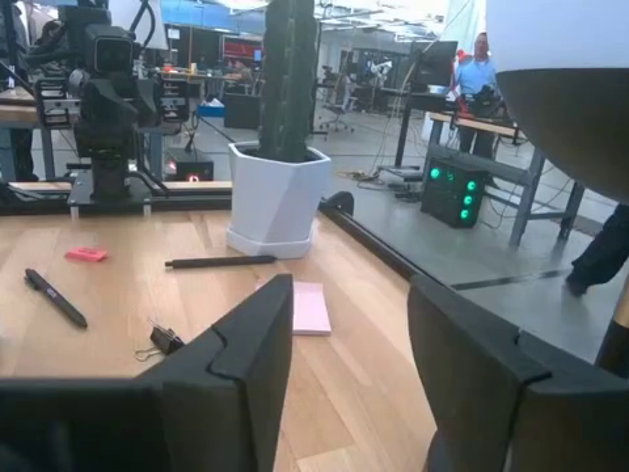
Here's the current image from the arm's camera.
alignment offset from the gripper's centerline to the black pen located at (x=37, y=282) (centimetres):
left by 29.7, then down by 14.4
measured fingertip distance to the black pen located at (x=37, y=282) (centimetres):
44.9
